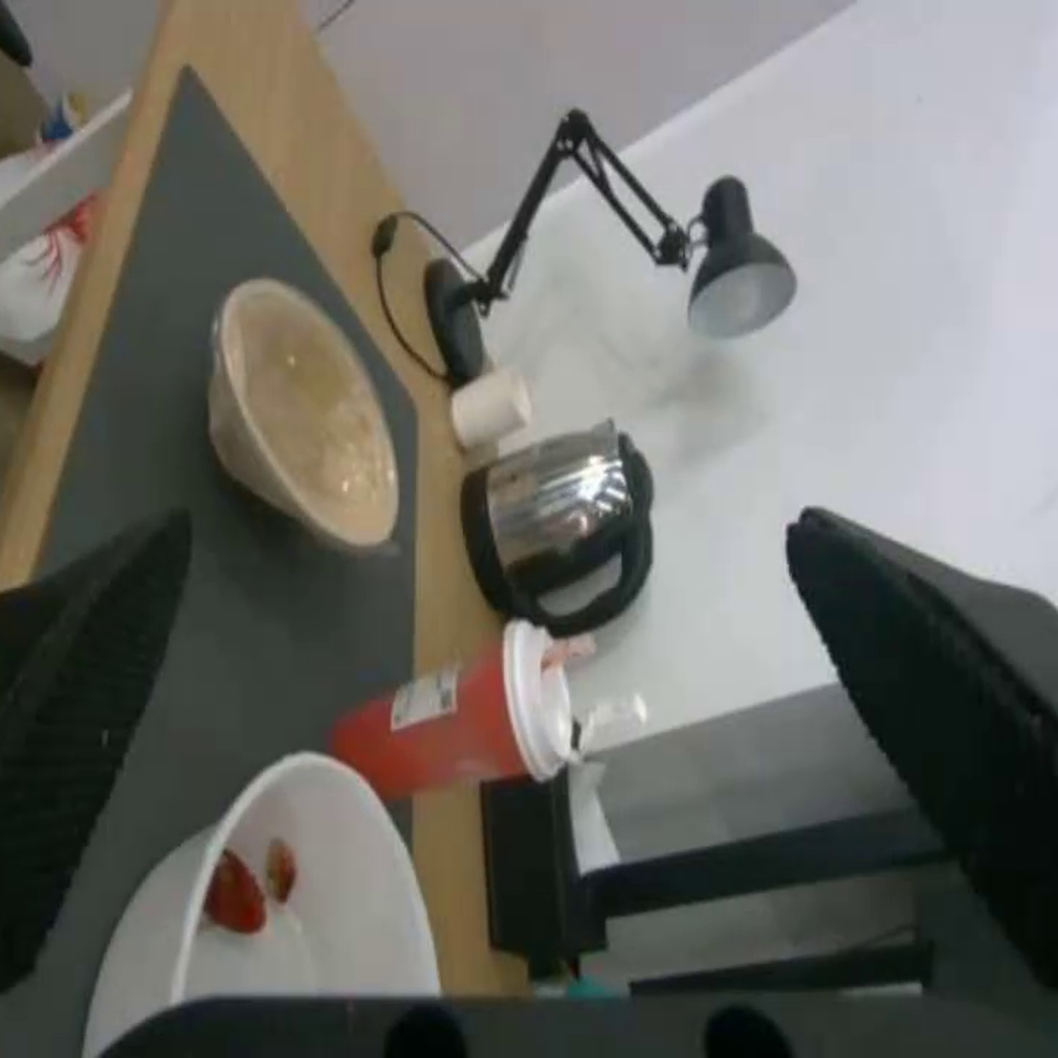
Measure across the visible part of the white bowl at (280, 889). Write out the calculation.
Real span ≈ 18.5 cm
Endpoints: (120, 919), (412, 865)
Apparent span = sqrt((412 - 120)^2 + (919 - 865)^2) = 297 px
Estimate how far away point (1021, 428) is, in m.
0.769
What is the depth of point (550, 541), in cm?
90.7
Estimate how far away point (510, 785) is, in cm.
80.3
